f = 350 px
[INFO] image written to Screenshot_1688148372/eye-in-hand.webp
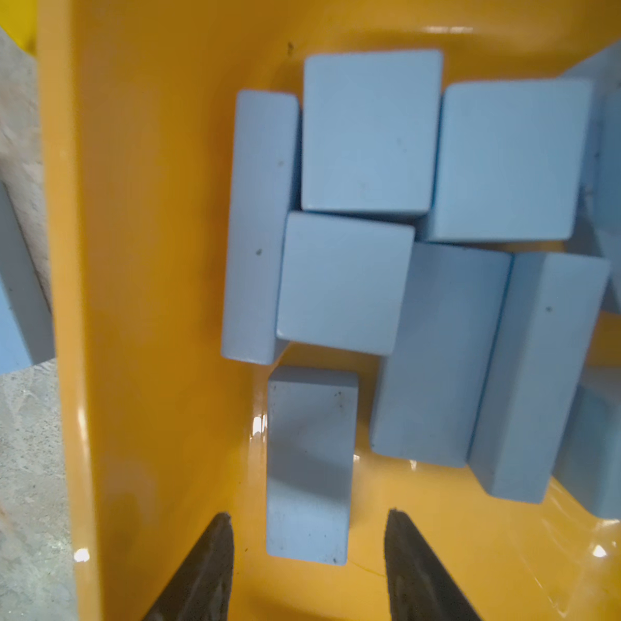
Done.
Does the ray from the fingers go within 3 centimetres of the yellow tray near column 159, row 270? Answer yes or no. No.
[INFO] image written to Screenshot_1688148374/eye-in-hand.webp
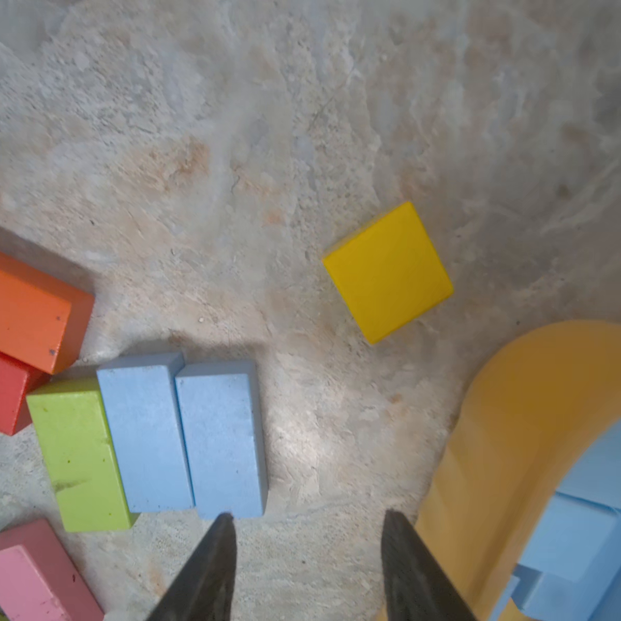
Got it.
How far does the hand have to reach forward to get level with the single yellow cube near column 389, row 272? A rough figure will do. Close to 4 centimetres.
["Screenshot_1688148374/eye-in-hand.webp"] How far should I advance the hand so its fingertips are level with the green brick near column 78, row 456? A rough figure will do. Looks like 4 centimetres.
